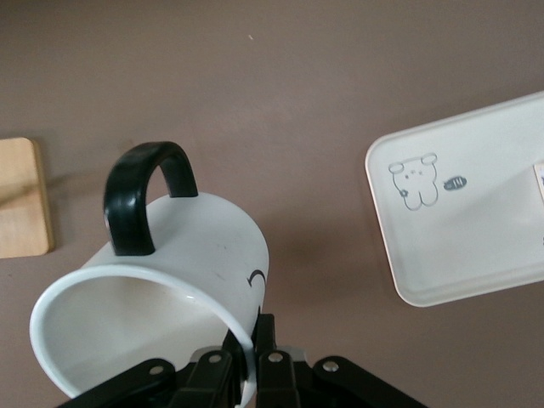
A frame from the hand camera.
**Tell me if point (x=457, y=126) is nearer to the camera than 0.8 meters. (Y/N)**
Y

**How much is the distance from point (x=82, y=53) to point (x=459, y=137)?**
0.492 meters

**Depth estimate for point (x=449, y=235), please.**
0.410 meters

